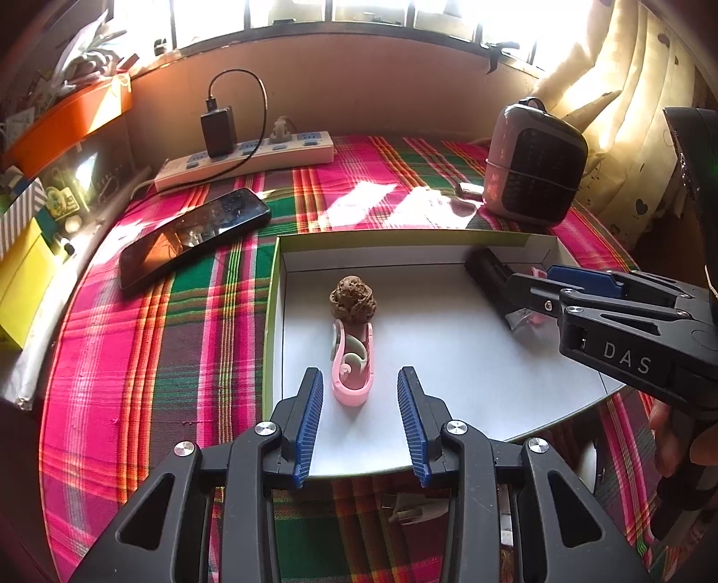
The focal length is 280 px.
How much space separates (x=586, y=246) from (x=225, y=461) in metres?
0.410

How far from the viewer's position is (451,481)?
64 mm

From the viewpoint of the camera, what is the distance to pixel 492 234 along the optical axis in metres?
0.195

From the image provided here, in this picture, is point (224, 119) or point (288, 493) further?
point (224, 119)

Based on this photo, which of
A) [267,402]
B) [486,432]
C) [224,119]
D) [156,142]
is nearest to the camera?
[267,402]

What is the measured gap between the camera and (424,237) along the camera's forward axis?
19.1 centimetres

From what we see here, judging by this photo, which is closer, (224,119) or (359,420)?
(359,420)

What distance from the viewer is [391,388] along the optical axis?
0.151m

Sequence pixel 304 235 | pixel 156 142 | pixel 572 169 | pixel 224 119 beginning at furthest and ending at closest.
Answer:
1. pixel 156 142
2. pixel 224 119
3. pixel 572 169
4. pixel 304 235

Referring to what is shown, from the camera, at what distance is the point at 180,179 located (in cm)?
28.4

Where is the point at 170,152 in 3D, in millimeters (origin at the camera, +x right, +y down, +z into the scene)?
(-356, -289, 375)

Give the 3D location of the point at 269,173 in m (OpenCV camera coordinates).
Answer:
(-0.112, -0.165, 0.308)

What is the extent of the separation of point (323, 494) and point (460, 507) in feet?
0.304

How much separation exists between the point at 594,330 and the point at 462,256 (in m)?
0.146

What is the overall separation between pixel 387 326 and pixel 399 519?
0.377 feet

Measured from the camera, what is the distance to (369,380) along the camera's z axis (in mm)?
135

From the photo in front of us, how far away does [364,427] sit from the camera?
13.6 centimetres

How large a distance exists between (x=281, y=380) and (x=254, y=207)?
0.173 m

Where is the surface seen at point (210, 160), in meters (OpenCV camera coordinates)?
(-0.198, -0.194, 0.295)

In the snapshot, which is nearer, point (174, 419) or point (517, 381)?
point (174, 419)

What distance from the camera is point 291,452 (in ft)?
0.236

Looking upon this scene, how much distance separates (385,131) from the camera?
1.437ft

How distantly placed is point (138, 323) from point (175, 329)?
4.2cm
